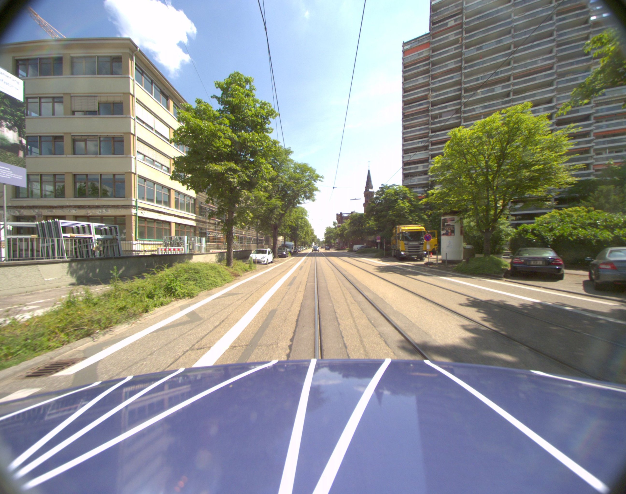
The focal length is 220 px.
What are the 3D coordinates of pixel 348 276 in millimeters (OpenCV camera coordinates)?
(1880, 1499, 12133)

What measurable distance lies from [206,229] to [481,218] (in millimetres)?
36341

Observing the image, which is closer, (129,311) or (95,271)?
(129,311)

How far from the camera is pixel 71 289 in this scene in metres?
8.02

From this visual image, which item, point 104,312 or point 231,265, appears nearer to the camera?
point 104,312

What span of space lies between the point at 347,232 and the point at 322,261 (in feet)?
160

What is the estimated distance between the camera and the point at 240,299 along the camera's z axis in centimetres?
717

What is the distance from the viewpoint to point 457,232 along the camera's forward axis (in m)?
17.4

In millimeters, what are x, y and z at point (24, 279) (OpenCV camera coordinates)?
(-8855, 920, 6731)

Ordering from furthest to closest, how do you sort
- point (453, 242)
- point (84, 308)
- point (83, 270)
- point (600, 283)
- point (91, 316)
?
point (453, 242)
point (83, 270)
point (600, 283)
point (84, 308)
point (91, 316)

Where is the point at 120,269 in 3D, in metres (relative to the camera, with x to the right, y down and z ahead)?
(-8.85, 0.92, 10.03)

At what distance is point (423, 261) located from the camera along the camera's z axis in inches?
886

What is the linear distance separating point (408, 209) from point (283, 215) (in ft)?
56.6

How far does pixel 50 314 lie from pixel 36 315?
96 centimetres

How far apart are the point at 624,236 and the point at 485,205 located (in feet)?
20.4

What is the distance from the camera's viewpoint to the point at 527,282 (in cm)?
994

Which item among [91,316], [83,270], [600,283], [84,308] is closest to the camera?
[91,316]

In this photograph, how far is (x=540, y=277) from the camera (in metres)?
9.59

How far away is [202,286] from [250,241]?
5486 cm

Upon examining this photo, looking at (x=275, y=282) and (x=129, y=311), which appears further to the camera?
(x=275, y=282)

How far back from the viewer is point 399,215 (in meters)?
30.0

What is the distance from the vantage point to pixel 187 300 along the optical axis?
6.86 metres

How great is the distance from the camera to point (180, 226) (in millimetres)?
29463
